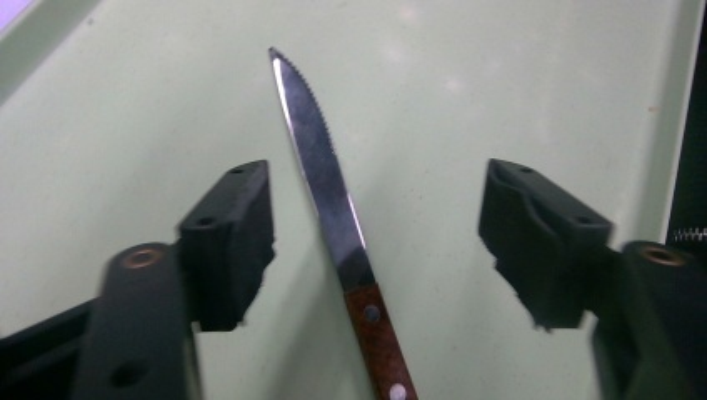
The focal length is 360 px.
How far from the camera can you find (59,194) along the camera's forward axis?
0.123 m

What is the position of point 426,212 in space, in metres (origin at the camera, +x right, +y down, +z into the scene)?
(0.030, 0.005, 0.148)

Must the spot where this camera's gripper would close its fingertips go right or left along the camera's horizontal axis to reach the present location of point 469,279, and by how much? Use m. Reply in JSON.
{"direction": "right", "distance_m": 0.036}

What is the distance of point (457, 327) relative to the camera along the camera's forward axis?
13.9 cm

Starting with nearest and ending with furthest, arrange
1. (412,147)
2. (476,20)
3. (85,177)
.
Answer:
(85,177) < (412,147) < (476,20)

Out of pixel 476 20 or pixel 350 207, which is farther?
pixel 476 20

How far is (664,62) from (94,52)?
27.4 cm

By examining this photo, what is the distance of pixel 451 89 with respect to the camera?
167mm

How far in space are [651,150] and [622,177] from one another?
2.1cm

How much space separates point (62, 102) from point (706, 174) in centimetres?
27.0

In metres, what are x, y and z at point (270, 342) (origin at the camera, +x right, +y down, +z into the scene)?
(-0.028, 0.049, 0.124)

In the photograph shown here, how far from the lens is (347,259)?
13.7cm

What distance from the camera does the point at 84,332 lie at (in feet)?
0.213

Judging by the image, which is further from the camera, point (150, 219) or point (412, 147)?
point (412, 147)

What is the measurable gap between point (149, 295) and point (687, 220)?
20.5 centimetres

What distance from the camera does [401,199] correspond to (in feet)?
0.484

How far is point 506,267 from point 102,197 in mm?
133

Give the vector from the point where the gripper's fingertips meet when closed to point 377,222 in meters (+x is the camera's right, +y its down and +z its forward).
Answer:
(0.000, 0.002, 0.030)

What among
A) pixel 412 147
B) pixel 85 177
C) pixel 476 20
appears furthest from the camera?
pixel 476 20

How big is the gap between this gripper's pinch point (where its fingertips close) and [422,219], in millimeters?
39

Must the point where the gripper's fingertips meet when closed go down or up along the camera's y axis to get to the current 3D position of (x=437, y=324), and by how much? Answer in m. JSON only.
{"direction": "down", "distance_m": 0.041}

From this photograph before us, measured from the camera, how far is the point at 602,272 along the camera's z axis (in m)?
0.074

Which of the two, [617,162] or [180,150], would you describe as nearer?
[180,150]

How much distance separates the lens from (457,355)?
0.446 ft

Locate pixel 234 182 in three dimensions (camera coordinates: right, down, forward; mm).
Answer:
(-30, -4, 91)

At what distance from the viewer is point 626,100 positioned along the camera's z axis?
18.4 centimetres

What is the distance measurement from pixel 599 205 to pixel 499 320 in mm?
75
